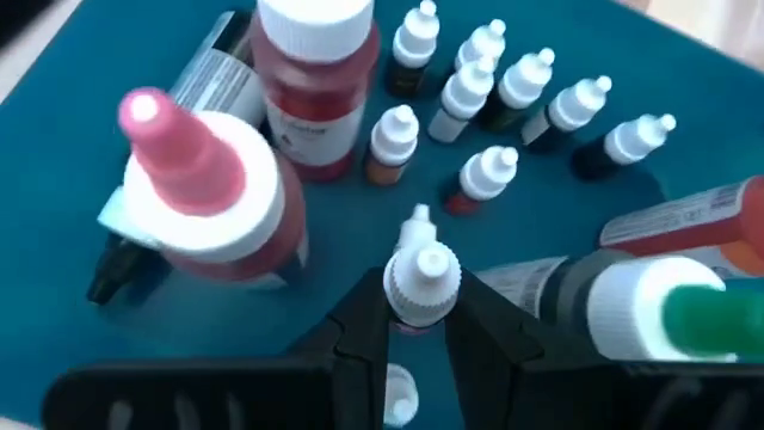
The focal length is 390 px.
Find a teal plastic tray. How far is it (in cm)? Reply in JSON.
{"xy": [123, 47], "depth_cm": 17.0}
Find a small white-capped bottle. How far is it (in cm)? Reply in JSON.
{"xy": [579, 100], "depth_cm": 16.0}
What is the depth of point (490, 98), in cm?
17.6
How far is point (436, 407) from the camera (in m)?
0.158
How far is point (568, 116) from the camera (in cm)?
16.6
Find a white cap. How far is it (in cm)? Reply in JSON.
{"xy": [316, 30], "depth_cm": 8.8}
